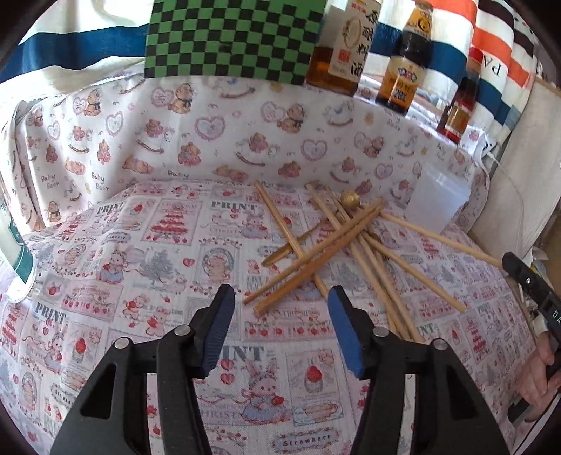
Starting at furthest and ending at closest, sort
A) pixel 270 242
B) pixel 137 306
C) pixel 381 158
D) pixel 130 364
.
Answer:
pixel 381 158 > pixel 270 242 > pixel 137 306 > pixel 130 364

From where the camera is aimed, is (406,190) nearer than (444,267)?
No

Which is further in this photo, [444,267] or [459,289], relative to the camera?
[444,267]

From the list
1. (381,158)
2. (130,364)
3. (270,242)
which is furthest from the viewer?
(381,158)

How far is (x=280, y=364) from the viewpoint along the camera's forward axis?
130mm

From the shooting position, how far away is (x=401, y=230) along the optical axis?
290 mm

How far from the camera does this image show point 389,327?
0.165m

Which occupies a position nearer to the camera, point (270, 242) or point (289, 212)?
point (270, 242)

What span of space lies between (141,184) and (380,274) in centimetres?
31.7

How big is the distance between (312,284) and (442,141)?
346 millimetres

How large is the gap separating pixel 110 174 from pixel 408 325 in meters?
0.394

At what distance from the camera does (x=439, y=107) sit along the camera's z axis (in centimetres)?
37.3

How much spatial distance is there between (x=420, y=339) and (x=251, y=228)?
0.202 m

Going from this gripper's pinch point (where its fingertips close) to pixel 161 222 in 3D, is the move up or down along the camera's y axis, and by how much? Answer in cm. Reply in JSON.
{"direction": "up", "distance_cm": 4.7}

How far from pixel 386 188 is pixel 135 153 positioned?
0.394 m

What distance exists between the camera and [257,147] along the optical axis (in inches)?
9.84

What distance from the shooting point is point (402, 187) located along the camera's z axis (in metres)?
0.339

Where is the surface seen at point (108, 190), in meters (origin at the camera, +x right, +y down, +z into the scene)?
(-0.247, -0.063, 0.235)

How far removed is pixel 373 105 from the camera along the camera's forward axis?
0.775 ft

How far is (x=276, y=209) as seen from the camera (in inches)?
9.96

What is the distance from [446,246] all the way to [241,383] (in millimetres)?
369

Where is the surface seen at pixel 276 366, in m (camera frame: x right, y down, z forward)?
(-0.002, 0.092, 0.128)

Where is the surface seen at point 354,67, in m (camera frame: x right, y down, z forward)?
(0.099, -0.218, 0.206)

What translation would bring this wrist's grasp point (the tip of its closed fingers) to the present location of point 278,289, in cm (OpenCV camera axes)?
(0.0, 1.0, 3.7)

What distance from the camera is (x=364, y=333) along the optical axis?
0.078m

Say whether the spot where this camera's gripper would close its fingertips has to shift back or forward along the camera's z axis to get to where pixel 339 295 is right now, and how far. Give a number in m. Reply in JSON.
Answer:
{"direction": "back", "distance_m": 0.023}

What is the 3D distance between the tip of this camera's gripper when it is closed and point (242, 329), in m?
0.047
